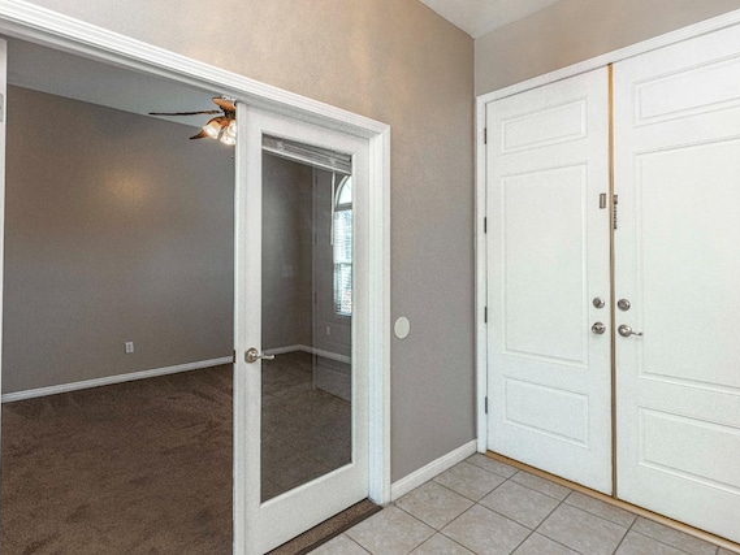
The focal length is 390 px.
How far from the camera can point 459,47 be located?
2.78 metres

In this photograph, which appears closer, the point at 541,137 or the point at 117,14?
the point at 117,14

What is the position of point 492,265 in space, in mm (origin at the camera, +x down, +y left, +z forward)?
(-84, -885, 2814)

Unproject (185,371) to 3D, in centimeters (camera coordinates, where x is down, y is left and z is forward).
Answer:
(121, 238, 519)

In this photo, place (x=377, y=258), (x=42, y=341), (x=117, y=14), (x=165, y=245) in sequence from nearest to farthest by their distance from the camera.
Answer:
(x=117, y=14)
(x=377, y=258)
(x=42, y=341)
(x=165, y=245)

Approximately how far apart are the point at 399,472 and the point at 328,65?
2.36m

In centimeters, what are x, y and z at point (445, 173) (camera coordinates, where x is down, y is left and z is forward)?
(-71, -52, 269)

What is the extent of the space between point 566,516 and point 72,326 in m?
4.91

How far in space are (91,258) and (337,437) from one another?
12.6 ft

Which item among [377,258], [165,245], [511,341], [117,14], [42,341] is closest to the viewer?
[117,14]

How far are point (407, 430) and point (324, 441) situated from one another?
1.82ft

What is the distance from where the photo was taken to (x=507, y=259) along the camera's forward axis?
8.93 ft

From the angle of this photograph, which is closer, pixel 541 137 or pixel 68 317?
pixel 541 137

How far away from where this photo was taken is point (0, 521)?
2182 millimetres

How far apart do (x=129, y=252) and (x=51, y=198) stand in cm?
89

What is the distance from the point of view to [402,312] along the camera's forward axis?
2.42 m

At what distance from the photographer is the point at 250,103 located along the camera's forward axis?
1.85m

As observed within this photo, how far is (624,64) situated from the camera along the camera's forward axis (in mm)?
2189

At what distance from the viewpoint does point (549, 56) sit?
249 centimetres

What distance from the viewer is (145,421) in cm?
353

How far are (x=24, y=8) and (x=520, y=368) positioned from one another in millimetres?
2926

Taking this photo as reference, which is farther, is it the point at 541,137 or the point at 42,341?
the point at 42,341

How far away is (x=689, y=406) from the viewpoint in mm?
1995
